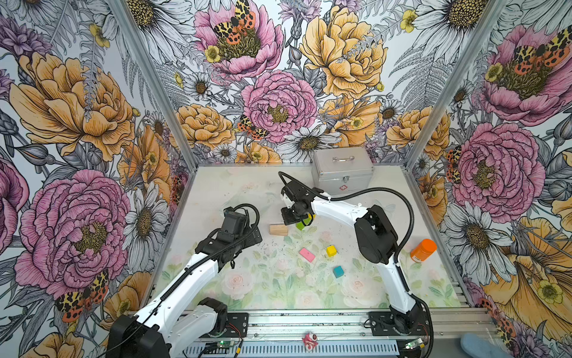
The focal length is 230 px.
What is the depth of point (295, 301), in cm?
80.6
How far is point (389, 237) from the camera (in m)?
0.594
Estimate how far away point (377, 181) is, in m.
1.131
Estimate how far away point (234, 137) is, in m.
1.139
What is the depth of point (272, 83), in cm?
93.8
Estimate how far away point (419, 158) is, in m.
1.190
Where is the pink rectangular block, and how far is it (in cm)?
(309, 257), 90.5 cm
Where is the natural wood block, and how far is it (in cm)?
(273, 229), 94.9 cm
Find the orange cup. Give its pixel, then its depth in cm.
(423, 251), 83.1 cm
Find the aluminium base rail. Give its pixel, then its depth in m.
(485, 320), 0.780 m
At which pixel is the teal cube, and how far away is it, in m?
(337, 271), 0.876 m
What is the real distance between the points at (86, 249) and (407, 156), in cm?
139.1
